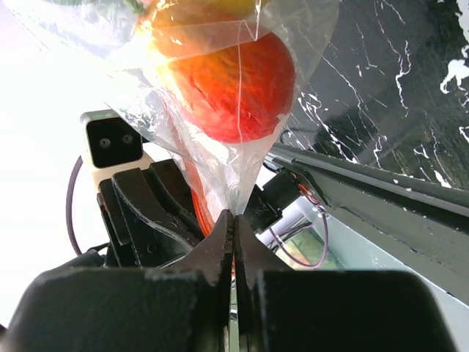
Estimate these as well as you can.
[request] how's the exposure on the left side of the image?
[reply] It's overexposed, with much of the left background blown out to white.
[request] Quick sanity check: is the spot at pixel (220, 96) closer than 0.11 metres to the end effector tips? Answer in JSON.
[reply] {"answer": true}
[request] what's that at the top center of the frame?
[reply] It's a clear plastic bag with round red-orange and yellow items inside that look like produce.
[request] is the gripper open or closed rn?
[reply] Closed, fingertips together
